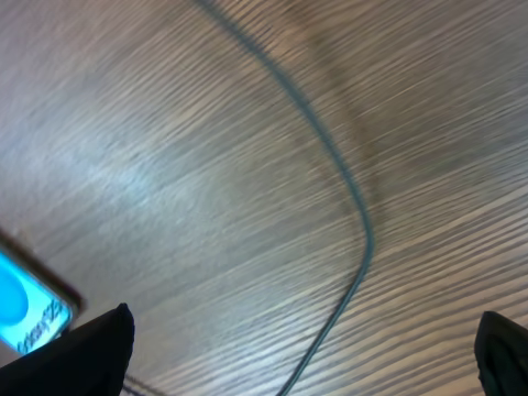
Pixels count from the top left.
**Question:** Should the hand be moved left or right to match up with the phone at 23,304?
**Answer:** Left

**Question:** how much further does the gripper need to advance to be level with the phone at 23,304
(in m) No need to be exact.
**Answer:** 0.12 m

